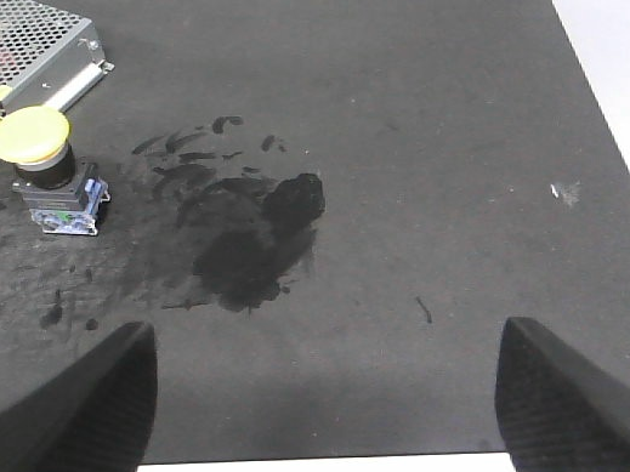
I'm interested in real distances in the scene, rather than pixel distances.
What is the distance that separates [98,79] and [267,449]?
0.991 ft

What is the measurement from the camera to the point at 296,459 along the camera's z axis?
0.963 ft

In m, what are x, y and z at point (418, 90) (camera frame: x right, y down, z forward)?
(0.076, -0.108, 0.439)

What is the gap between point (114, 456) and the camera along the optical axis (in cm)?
9.9

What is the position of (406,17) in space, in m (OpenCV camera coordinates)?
(0.075, -0.181, 0.490)

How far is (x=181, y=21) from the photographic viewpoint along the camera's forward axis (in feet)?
1.622

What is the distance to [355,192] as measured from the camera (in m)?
0.385

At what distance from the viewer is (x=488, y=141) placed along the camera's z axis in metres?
0.407

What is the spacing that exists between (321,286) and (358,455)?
0.094m

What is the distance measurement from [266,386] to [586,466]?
9.45 inches

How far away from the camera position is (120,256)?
0.361 m

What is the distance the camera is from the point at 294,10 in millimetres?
501

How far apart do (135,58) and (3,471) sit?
0.442 meters

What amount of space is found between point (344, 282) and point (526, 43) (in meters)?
0.261

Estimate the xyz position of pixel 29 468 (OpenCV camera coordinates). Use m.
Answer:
(-0.033, 0.027, 0.072)

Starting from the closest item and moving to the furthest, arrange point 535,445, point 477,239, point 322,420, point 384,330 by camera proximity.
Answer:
point 535,445 → point 322,420 → point 384,330 → point 477,239

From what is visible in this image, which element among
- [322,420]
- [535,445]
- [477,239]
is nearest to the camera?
[535,445]

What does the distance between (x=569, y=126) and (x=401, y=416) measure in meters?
0.239

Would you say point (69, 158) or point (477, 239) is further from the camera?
point (477, 239)

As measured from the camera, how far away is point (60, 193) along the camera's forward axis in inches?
13.39

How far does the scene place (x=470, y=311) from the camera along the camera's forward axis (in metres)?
0.333

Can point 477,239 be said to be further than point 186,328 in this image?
Yes

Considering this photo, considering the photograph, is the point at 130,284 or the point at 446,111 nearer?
the point at 130,284
